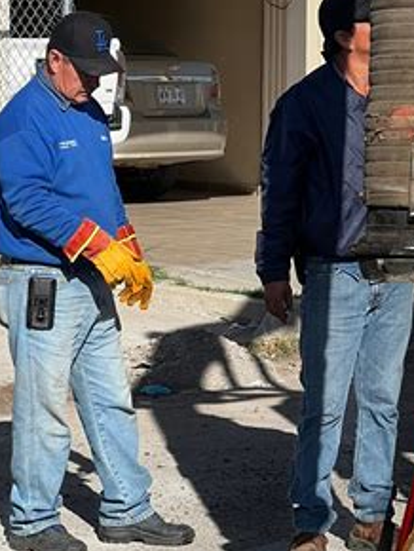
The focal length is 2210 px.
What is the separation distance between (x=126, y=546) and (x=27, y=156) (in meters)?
1.43

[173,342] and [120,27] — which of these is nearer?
[173,342]

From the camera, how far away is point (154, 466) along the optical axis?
9210 mm

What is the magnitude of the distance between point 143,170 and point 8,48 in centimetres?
596

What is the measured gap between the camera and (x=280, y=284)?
7703 millimetres

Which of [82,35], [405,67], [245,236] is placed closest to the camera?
[405,67]

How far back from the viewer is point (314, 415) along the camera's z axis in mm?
7453

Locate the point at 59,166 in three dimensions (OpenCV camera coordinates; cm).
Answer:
(-51, -38, 761)

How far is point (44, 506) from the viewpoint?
768 cm

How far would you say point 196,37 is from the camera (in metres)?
20.5

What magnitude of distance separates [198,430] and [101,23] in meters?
2.92

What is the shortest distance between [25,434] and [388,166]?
6.55 ft

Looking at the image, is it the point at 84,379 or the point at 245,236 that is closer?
the point at 84,379

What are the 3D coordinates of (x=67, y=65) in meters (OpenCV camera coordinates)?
(-0.48, -0.72, 7.59)

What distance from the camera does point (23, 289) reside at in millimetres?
7584

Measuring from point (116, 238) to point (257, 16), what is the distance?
1243 cm

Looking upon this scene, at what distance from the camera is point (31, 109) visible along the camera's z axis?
761 centimetres

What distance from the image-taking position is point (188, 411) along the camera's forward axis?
10562mm

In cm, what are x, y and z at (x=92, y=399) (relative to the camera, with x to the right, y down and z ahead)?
(-40, 44, 777)

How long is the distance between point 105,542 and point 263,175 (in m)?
1.42

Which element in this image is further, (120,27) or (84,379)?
(120,27)

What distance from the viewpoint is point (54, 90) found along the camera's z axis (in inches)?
302

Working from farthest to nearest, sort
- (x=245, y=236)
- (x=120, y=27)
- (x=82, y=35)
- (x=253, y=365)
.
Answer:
1. (x=120, y=27)
2. (x=245, y=236)
3. (x=253, y=365)
4. (x=82, y=35)
